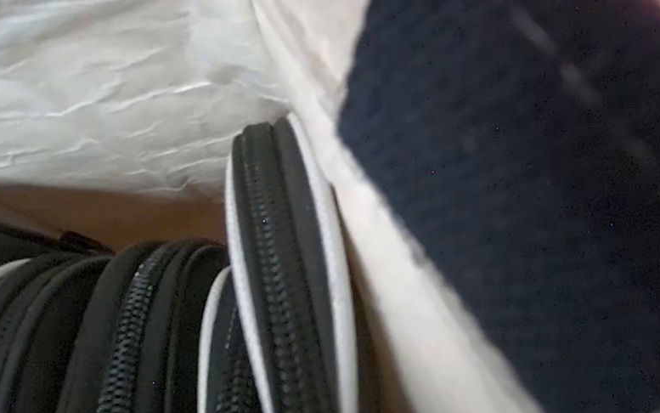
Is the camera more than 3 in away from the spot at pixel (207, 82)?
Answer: yes
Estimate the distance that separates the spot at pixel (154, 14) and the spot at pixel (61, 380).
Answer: 77 mm
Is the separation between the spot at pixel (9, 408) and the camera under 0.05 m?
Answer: no
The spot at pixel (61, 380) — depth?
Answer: 121 mm
